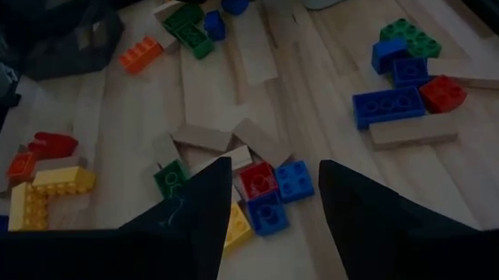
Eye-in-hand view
Would a person facing the camera need to reach to their left to get the small red block located at 443,94?
yes
Asked which side of the small red block located at 443,94 the blue brick located at 267,213 is on, which answer would be the truth, left or right?
left
If a plate must go to the left of both the blue brick located at 267,213 and the blue block located at 389,104 in the image, which one must it go beside, the blue block located at 389,104 or the blue brick located at 267,213?
the blue brick
